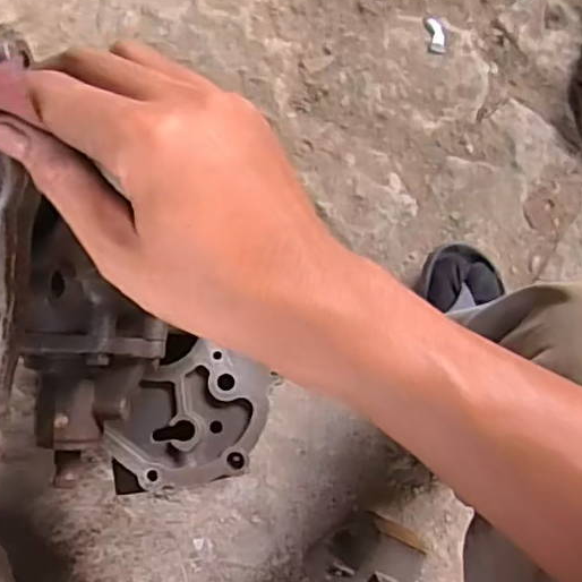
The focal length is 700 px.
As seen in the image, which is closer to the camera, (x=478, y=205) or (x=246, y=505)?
(x=246, y=505)

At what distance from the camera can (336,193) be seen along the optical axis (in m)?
0.82

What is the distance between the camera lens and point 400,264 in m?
0.83

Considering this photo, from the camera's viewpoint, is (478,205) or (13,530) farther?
(478,205)

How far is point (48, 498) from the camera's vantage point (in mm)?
733

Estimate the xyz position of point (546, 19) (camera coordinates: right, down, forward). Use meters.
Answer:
(0.316, -0.332, 0.893)

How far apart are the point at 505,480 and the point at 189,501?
1.853ft

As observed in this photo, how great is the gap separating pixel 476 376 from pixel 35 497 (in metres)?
0.62

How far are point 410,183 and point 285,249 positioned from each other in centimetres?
63.4

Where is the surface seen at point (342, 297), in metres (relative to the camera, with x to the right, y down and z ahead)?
(0.018, 0.002, 0.239)

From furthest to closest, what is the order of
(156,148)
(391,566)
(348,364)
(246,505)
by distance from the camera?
(246,505) → (391,566) → (348,364) → (156,148)

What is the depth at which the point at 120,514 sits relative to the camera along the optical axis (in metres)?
0.75

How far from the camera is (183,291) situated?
23.1cm

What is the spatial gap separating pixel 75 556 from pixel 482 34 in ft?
2.57

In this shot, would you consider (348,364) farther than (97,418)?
No

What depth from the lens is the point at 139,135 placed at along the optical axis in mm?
209

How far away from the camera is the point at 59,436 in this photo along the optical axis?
441mm

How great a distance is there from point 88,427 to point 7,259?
0.22 metres

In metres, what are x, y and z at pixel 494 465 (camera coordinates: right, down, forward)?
(0.073, 0.063, 0.247)

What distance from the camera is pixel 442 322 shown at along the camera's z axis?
25.4 centimetres

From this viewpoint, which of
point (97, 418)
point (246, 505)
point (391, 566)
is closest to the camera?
point (97, 418)

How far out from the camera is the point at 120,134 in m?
0.21

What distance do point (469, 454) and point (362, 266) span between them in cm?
7.8
